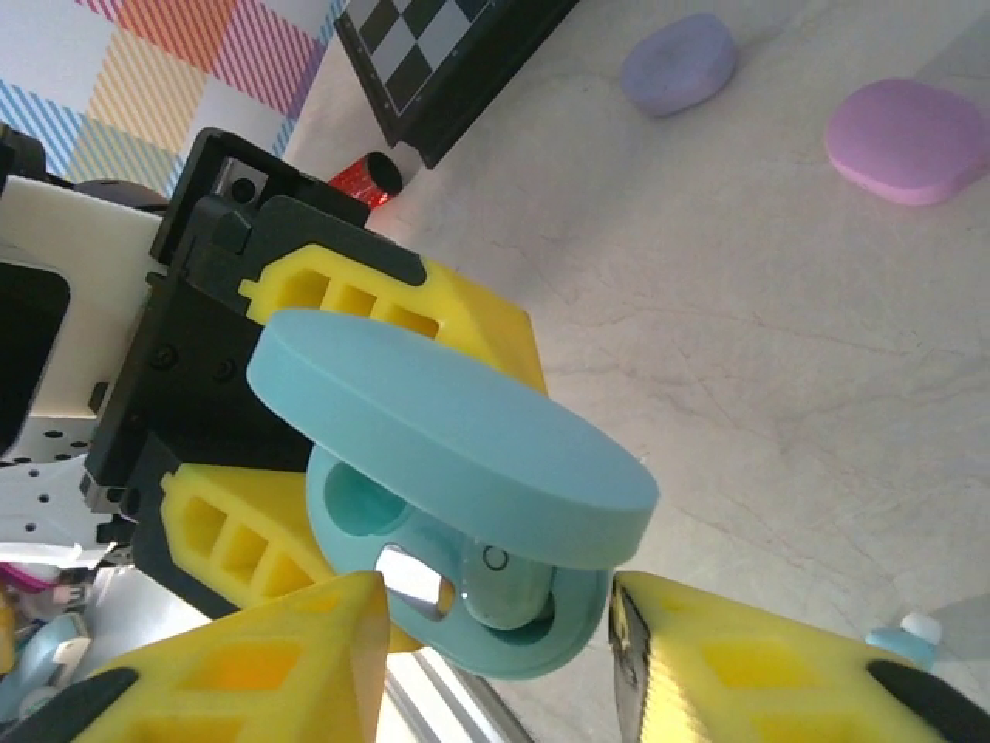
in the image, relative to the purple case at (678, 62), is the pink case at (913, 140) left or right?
Right
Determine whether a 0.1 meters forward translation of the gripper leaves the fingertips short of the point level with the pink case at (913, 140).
Yep
